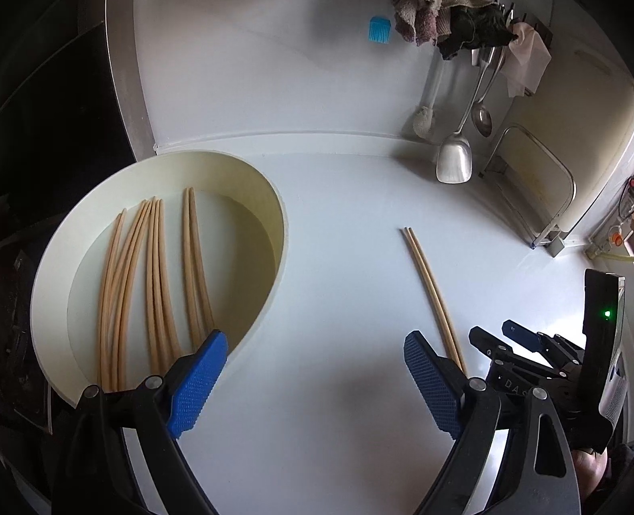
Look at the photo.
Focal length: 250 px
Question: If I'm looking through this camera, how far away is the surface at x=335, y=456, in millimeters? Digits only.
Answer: 156

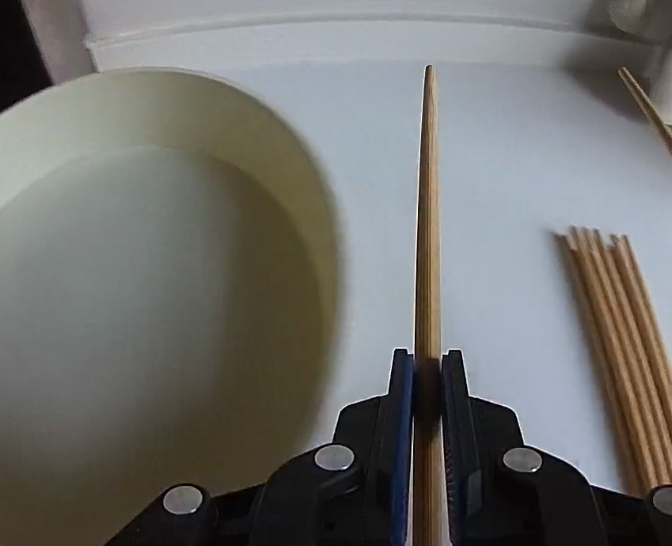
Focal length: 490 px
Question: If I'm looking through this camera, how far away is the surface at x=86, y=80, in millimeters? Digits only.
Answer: 265

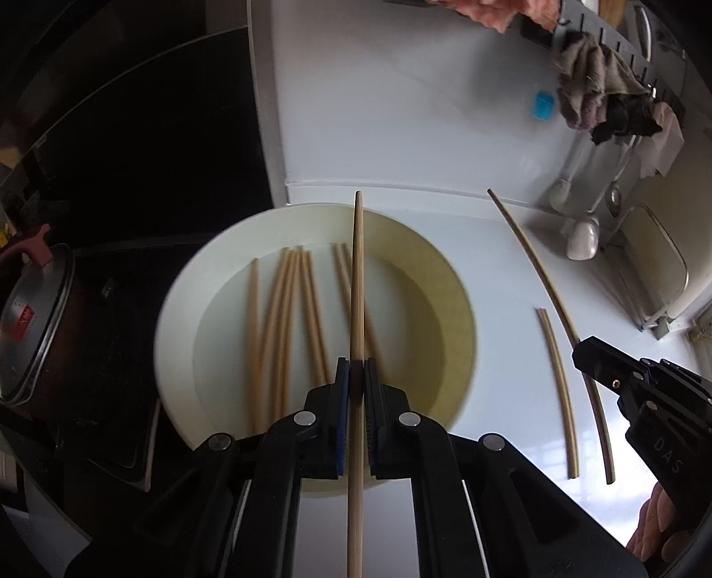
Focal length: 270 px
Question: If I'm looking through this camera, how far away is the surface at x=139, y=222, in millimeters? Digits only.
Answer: 343

